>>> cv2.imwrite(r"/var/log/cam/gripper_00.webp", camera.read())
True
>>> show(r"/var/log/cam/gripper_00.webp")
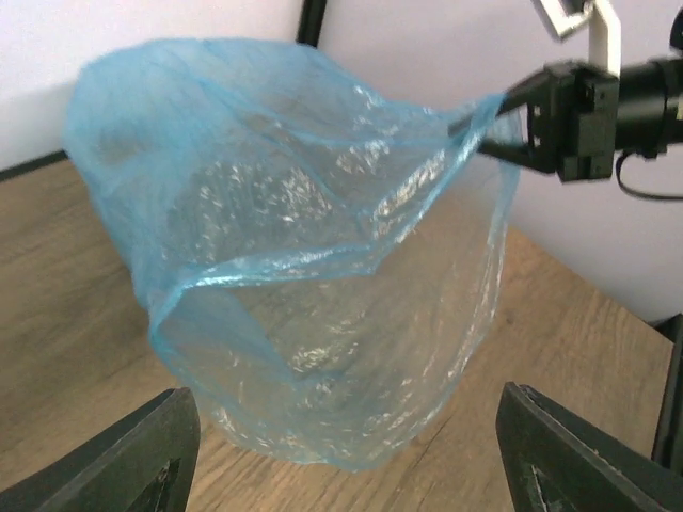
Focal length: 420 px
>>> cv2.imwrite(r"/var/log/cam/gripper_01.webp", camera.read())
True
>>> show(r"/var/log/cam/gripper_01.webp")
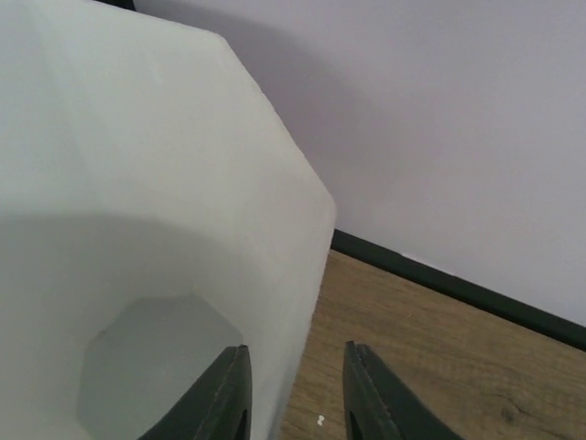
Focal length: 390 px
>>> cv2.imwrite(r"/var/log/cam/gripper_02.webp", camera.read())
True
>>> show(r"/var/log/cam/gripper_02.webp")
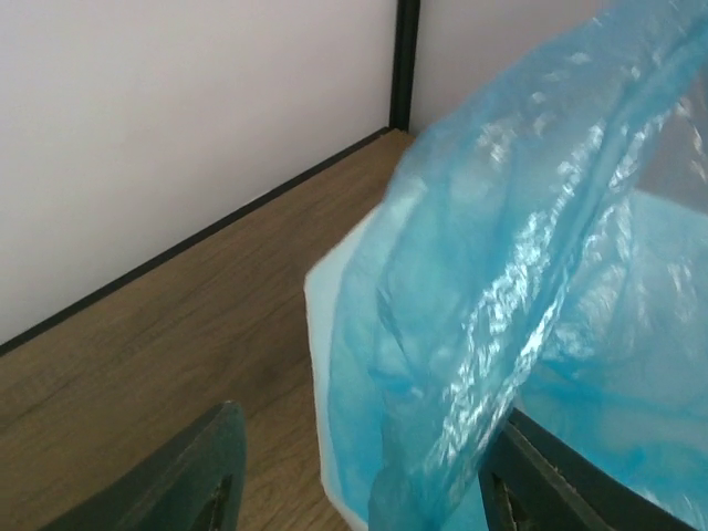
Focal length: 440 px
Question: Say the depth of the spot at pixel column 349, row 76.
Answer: Approx. 70.4 cm

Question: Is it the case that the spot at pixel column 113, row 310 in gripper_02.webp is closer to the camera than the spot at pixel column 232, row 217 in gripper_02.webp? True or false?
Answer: True

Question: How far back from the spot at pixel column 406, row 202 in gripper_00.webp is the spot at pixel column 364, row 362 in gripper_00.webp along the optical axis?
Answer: Approx. 14.3 cm

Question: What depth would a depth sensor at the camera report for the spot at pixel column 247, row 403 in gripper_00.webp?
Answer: Approx. 35.5 cm

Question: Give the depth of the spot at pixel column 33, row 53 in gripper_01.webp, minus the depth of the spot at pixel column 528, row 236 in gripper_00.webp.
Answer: -50.6 cm

